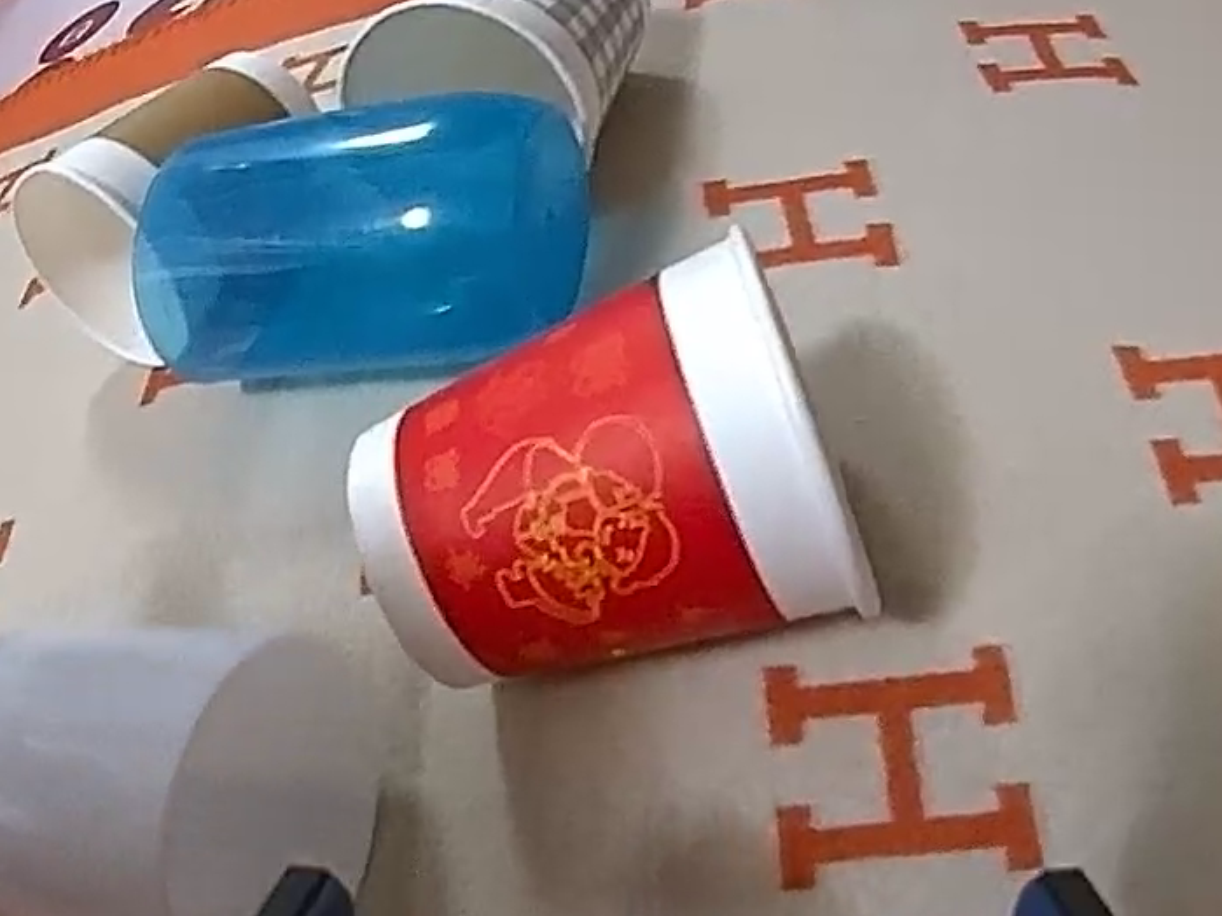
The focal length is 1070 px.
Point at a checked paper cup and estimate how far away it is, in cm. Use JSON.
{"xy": [506, 35], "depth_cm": 22.7}
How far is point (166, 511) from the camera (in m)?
0.256
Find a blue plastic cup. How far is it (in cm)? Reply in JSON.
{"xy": [366, 254], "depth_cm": 22.3}
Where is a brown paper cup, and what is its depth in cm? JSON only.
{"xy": [121, 184], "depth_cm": 23.7}
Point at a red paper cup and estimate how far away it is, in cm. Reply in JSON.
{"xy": [619, 490], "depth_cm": 15.9}
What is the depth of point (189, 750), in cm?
15.0
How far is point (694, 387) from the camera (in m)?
0.154
